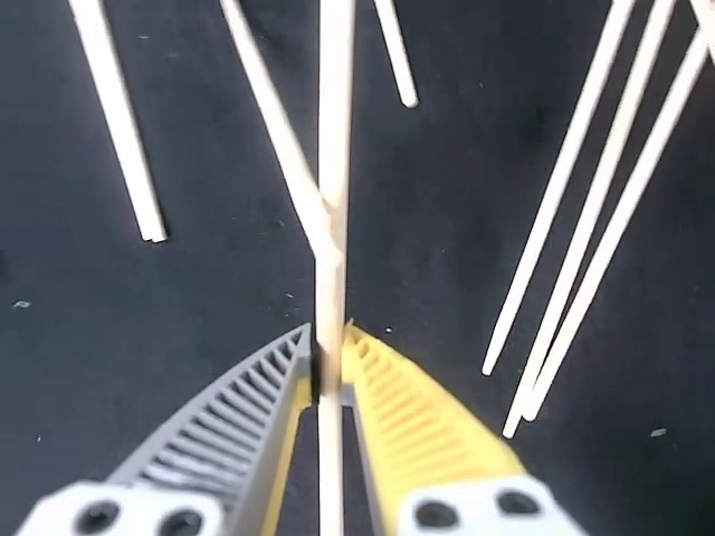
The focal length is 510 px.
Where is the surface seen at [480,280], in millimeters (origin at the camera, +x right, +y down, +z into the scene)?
(60, 8, 223)

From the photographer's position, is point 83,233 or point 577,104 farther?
point 83,233

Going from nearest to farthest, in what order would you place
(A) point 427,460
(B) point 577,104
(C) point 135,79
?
(A) point 427,460
(B) point 577,104
(C) point 135,79

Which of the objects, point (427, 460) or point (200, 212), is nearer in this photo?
point (427, 460)

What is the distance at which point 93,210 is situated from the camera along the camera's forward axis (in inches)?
10.84

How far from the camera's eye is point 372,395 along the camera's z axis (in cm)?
10.8

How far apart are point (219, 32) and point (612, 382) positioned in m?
0.235

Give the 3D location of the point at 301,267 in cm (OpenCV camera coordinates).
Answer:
(-2.2, 0.3, 24.6)

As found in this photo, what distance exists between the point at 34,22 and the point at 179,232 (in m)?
0.137

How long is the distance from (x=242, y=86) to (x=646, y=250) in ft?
0.621

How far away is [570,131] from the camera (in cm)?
20.4

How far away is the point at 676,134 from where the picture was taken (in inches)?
7.67

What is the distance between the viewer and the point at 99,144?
0.268m

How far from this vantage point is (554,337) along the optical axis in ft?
0.713

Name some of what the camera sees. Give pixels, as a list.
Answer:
- wooden chopstick (331, 134)

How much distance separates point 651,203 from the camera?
0.201 m

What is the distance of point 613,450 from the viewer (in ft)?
0.714

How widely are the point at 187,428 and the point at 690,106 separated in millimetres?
208
